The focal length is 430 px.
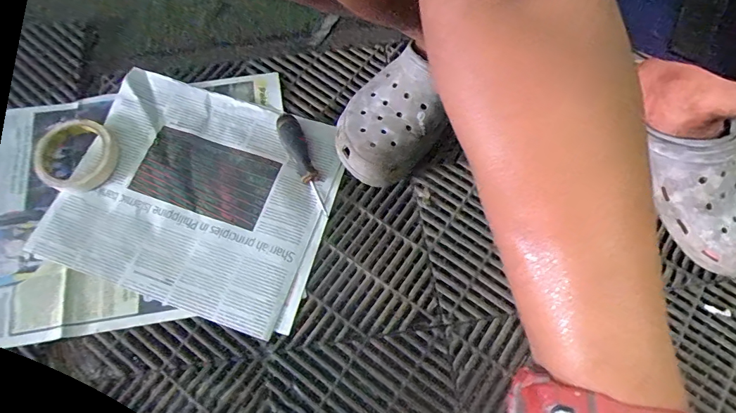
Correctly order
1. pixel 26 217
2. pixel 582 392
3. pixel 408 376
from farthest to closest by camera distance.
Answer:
pixel 26 217
pixel 408 376
pixel 582 392

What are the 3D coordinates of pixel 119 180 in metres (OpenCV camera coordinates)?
(-0.312, -0.033, 0.536)

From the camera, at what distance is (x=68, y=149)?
55.2cm

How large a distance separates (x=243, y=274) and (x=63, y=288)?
204mm

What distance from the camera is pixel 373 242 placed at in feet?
1.73

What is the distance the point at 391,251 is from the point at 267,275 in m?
0.15

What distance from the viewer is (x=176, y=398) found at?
18.04 inches

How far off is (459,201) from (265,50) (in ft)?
1.20

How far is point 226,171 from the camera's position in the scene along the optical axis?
0.55 metres

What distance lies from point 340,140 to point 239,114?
151mm

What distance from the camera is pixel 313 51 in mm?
636

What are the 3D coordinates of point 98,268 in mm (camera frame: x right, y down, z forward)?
(-312, 72, 494)

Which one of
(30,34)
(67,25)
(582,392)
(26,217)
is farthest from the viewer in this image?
(67,25)

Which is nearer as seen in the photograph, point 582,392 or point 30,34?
point 582,392

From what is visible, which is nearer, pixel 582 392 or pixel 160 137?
pixel 582 392

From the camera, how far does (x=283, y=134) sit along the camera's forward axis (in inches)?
21.47

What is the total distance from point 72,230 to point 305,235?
27.9cm

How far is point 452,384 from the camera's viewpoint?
0.47m

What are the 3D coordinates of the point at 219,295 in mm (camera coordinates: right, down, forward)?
(-171, 102, 489)

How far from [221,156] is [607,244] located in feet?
1.57

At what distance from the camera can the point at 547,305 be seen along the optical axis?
0.669 ft

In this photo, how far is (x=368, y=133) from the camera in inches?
20.48

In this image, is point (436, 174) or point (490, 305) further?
point (436, 174)
